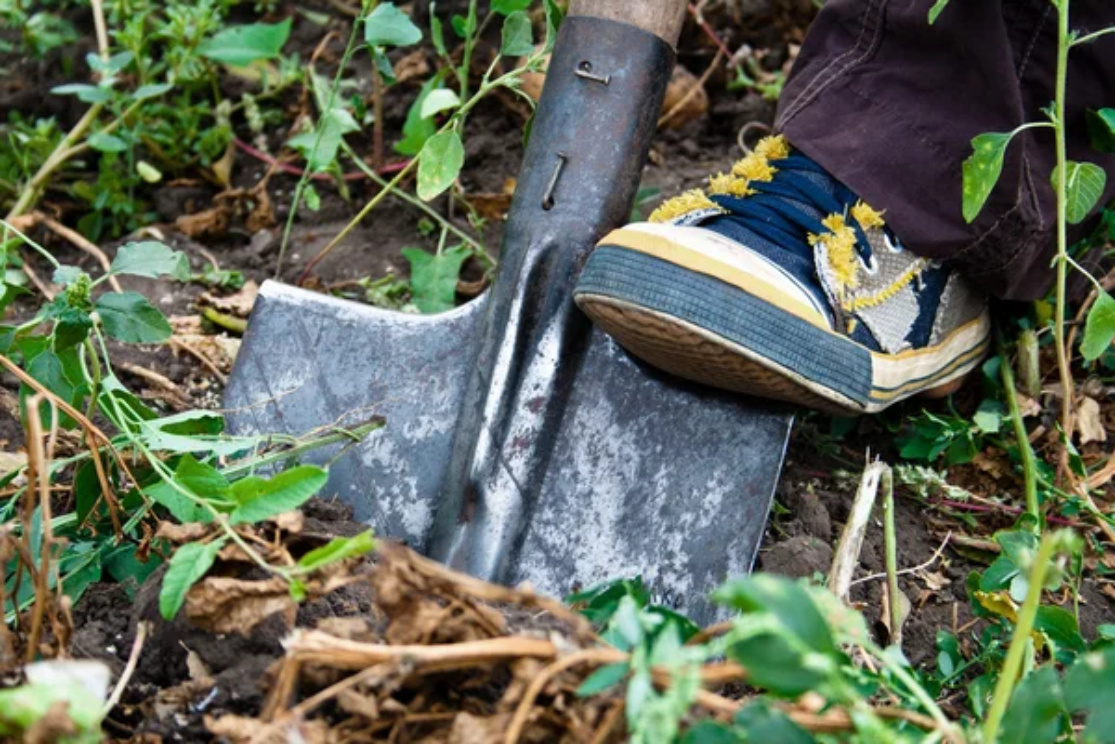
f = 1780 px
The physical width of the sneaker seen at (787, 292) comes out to ten centimetres.
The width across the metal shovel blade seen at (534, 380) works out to twenty-three centimetres.
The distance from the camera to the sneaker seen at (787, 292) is seventy centimetres.
